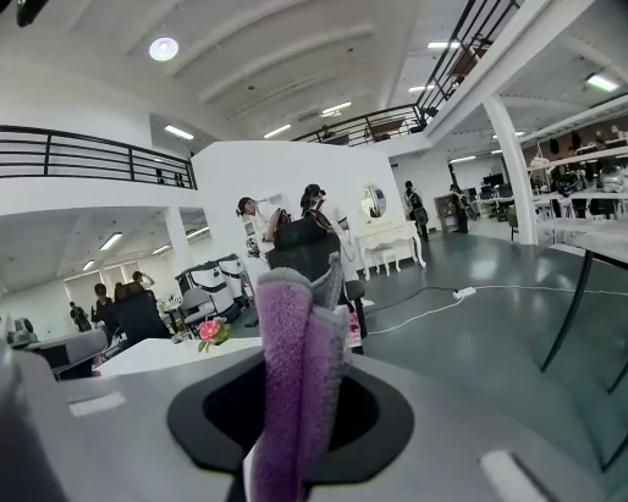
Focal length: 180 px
Comparing the cloth at pixel (280, 346) with the point at (380, 134), the object at greater depth is the point at (380, 134).
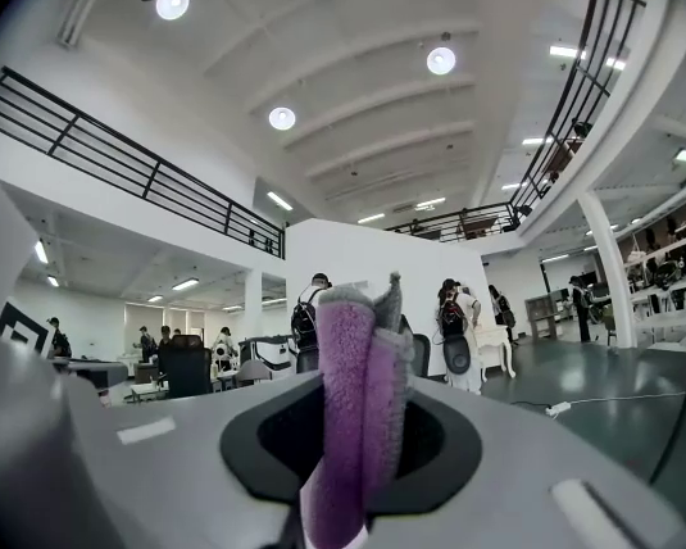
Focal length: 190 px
Comparing the point at (260, 181) with the point at (314, 176), the object at greater depth is the point at (314, 176).
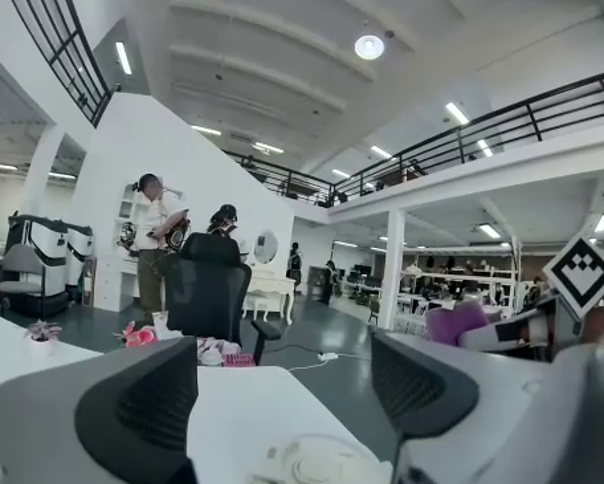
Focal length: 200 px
Comparing the point at (416, 212) with the point at (247, 283), the object at greater depth is the point at (416, 212).
